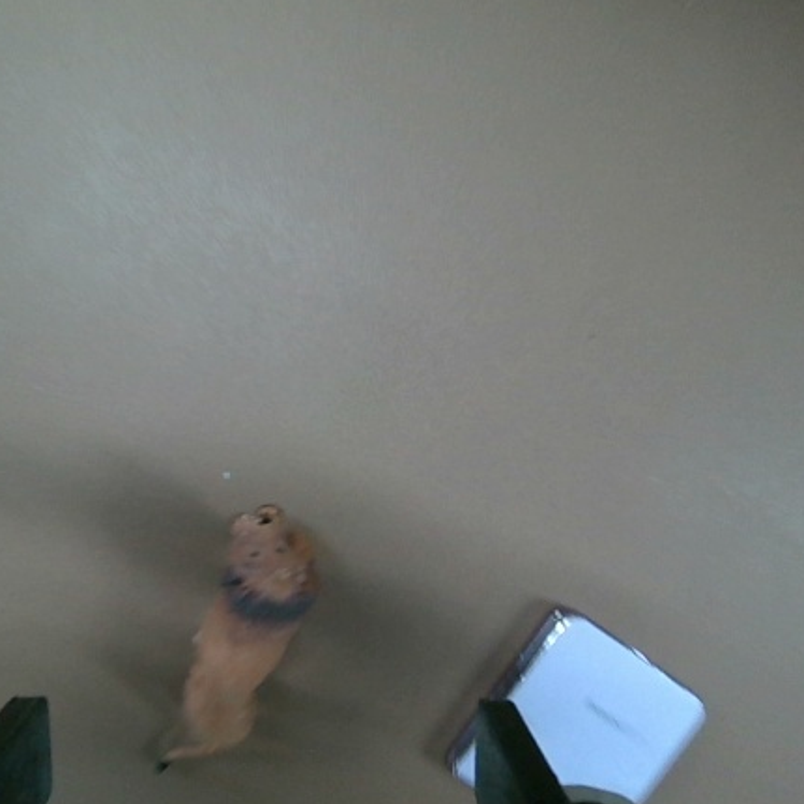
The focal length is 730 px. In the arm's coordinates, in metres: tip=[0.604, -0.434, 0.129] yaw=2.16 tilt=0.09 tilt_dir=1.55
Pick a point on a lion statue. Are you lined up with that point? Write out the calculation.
Lion statue: pixel (249, 631)
Where the gripper would land: (262, 588)
Offset right in the picture ≈ -0.005 m
Offset up in the picture ≈ -0.016 m
Picture right, in the arm's axes = (cos(yaw), sin(yaw)) = (cos(2.16), sin(2.16)) = (-0.556, 0.831)
Picture up, in the arm's axes = (-sin(yaw), cos(yaw)) = (-0.831, -0.556)
Move = offset right × picture right + offset up × picture up = -0.005 × (-0.556, 0.831) + (-0.016) × (-0.831, -0.556) = (0.016, 0.005) m
Goal = tip + move = (0.604, -0.434) + (0.016, 0.005) = (0.620, -0.429) m
Distance to move = √(0.016² + 0.005²) = 0.017 m
Lined up (within 0.02 m)? 0.017 < 0.02, so yes
